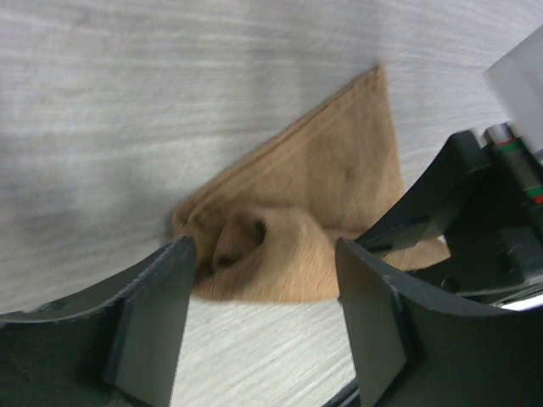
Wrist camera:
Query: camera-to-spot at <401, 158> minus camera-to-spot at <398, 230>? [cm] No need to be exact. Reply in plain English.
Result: Approximately 10 centimeters.
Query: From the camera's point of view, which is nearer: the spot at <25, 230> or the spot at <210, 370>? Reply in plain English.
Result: The spot at <25, 230>, by the look of it.
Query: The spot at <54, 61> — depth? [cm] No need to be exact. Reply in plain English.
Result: The depth is 12 centimeters.
